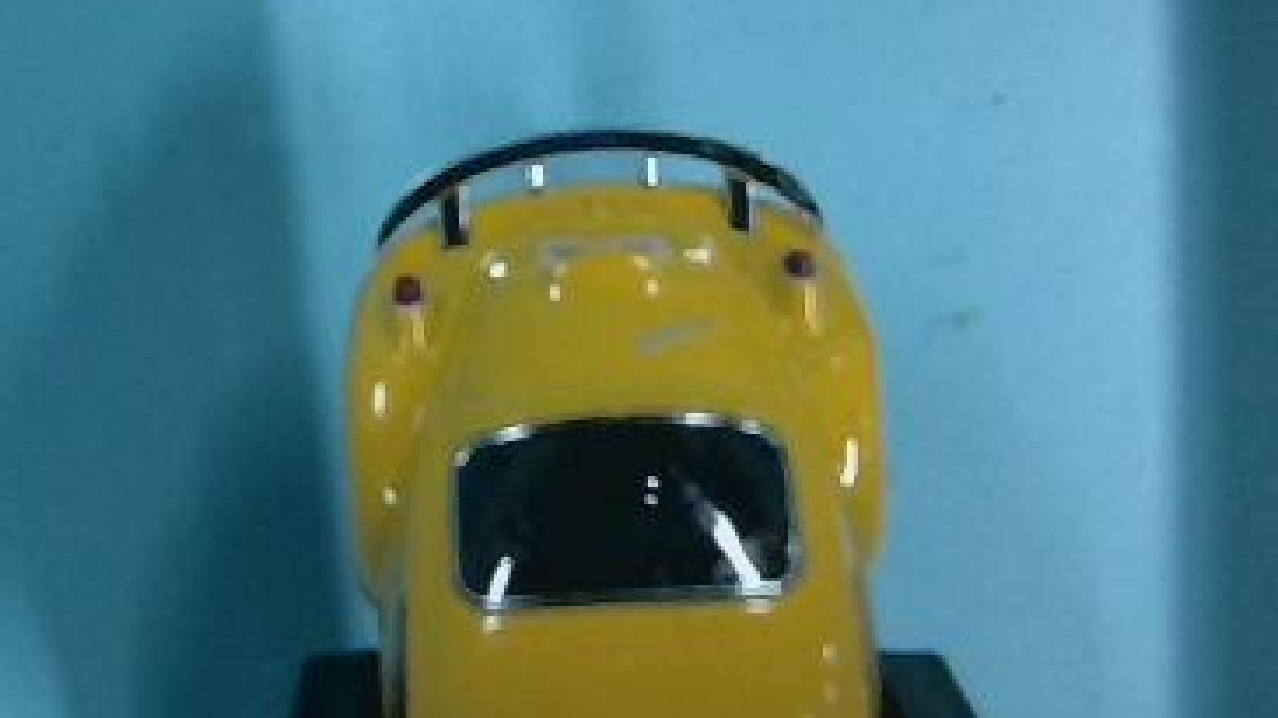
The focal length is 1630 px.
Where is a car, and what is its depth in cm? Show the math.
Position in the image: (614, 415)
Edge pixels: (358, 565), (870, 565)
Apparent size = 870 - 358 = 512 px
Actual size ≈ 4.6 cm
Depth = focal length · actual size / apparent size = 1630 · 4.6 / 512 = 14.6 cm
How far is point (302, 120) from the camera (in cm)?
17.6
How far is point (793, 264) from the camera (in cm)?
15.3
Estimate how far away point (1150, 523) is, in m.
0.188
